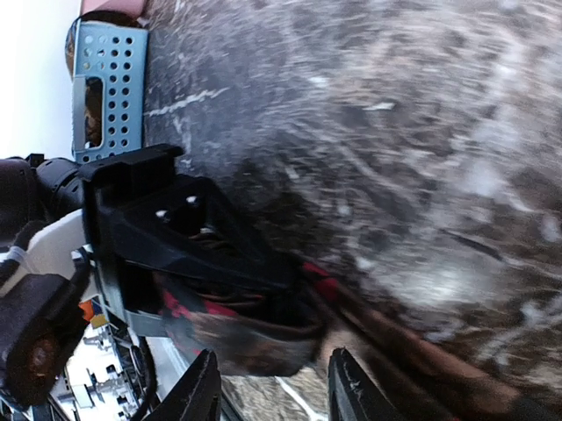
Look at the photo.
Prompt: Should the gripper go up or down in the onboard camera view so it's aimed squarely at the grey-blue perforated basket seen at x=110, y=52?
Response: Up.

Prompt: Could you work out how far sideways the hand must move to line up with the grey-blue perforated basket? No need to be exact.
Response: Left by 7 inches.

Prompt: How far past the fingertips, in the pointing direction, is the grey-blue perforated basket? No need to be exact.
Response: 10 inches.

